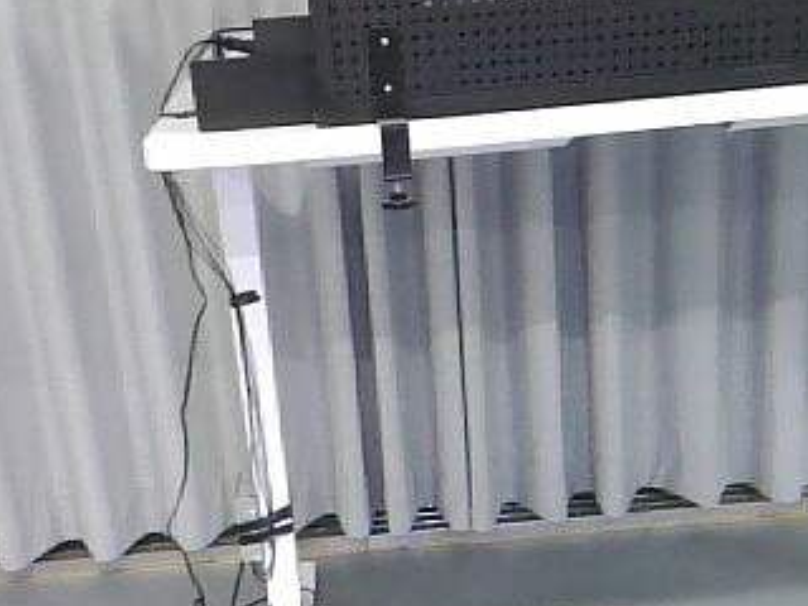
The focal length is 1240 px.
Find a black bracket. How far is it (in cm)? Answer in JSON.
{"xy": [390, 102], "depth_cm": 127.7}
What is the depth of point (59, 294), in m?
2.03
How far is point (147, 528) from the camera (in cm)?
226.4
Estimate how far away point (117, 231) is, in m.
2.03
